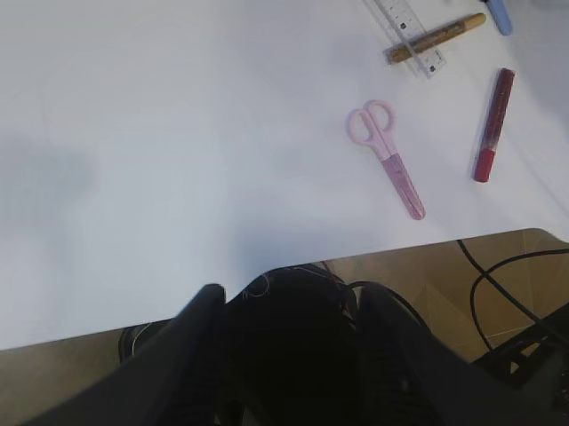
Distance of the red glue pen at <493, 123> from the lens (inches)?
It's roughly 18.2 inches from the lens.
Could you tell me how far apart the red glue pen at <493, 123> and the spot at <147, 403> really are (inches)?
I get 18.8 inches.
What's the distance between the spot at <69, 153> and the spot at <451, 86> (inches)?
Approximately 14.3 inches.
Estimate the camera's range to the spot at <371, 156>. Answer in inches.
16.3 inches from the camera.
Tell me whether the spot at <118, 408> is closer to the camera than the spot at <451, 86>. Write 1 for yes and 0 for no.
1
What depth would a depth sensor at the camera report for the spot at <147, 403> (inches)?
Roughly 2.6 inches.
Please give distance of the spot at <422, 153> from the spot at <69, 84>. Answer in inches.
Just about 12.5 inches.
